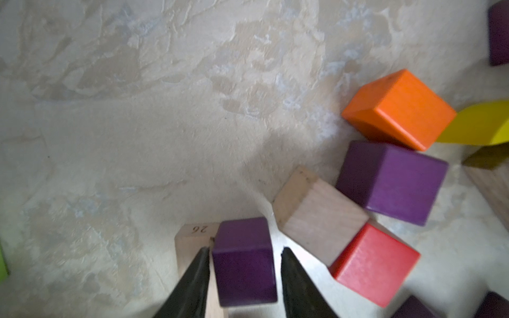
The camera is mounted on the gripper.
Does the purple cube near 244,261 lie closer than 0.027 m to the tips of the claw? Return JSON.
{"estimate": true}

